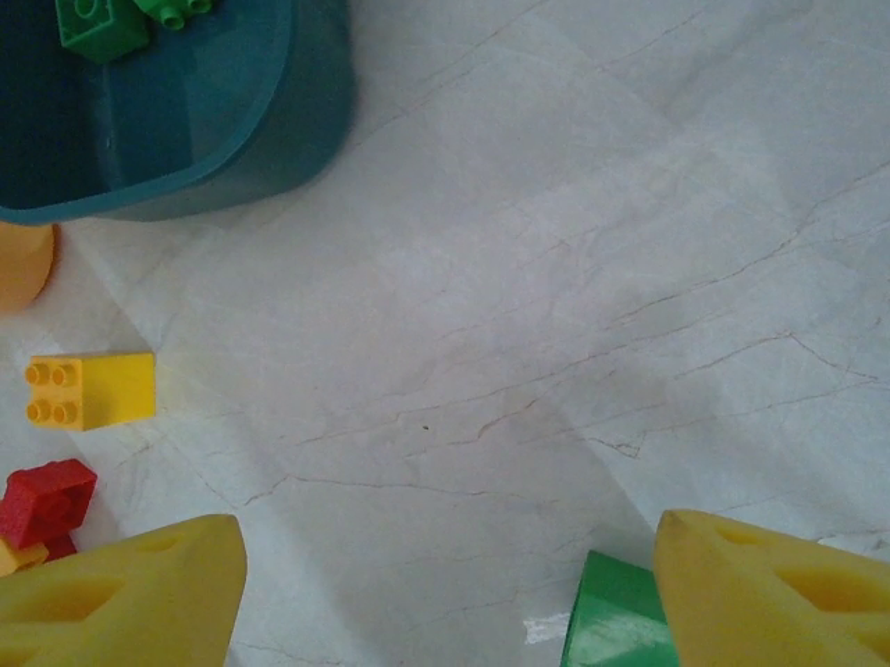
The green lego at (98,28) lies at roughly 24cm from the camera.
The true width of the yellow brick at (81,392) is 3cm.
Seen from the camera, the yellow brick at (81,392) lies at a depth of 23cm.
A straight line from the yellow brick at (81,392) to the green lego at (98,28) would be 16cm long.
